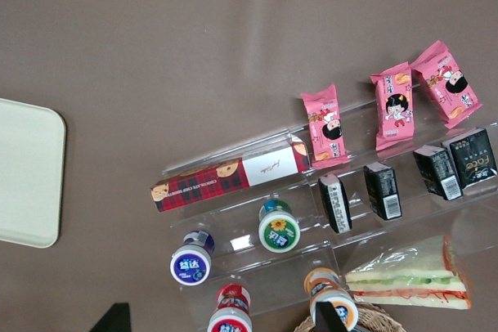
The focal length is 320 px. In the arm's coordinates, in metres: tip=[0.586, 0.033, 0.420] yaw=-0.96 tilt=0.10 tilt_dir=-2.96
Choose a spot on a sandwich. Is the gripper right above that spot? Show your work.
Sandwich: at (417, 274)
Where the gripper would land: (249, 185)
Offset right in the picture: about 0.201 m
Offset up in the picture: about -0.088 m
Picture right, in the arm's axes = (cos(yaw), sin(yaw)) = (cos(-0.96), sin(-0.96)) = (0.574, -0.819)
Picture up, in the arm's axes = (-sin(yaw), cos(yaw)) = (0.819, 0.574)
Move = offset right * picture right + offset up * picture up = 0.201 * (0.574, -0.819) + (-0.088) * (0.819, 0.574) = (0.043, -0.215) m
Target = tip + move = (0.586, 0.033) + (0.043, -0.215) = (0.629, -0.182) m
Length of the move = sqrt(0.043^2 + (-0.215)^2) = 0.219 m
Lined up (within 0.02 m)? 0.219 >= 0.02, so no
